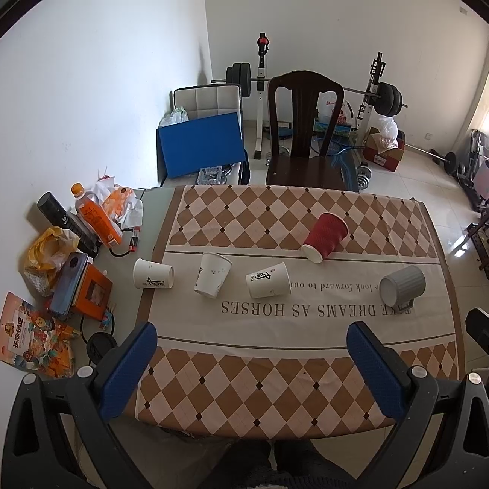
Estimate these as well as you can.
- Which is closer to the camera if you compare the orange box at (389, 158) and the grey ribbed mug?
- The grey ribbed mug
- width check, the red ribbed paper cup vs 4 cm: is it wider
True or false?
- True
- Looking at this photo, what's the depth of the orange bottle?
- 47.9 cm
